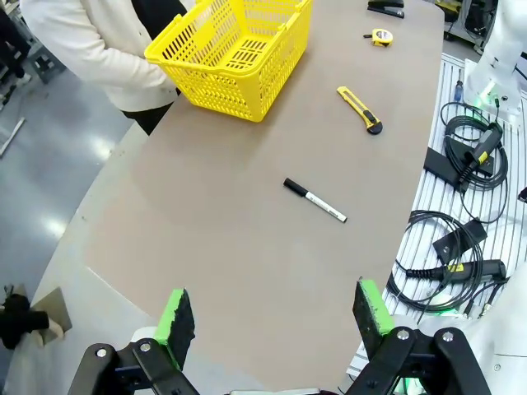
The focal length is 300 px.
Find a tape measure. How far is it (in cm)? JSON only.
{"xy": [381, 37], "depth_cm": 67.6}
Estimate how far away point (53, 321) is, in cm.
136.5
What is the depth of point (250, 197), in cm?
57.0
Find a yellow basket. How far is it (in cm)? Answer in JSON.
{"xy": [231, 53], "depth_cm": 72.7}
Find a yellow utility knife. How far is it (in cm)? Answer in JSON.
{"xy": [374, 125], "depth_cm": 57.8}
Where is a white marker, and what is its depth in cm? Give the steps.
Location: (299, 189)
Endpoints: (285, 181), (346, 219)
Span in the image = √((346 - 285)² + (219 - 181)²) = 72 px
Physical span ≈ 13.3 cm
Depth = focal length × physical span / span in the image = 300 × 13.3 / 72 = 55.4 cm
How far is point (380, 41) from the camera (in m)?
0.668
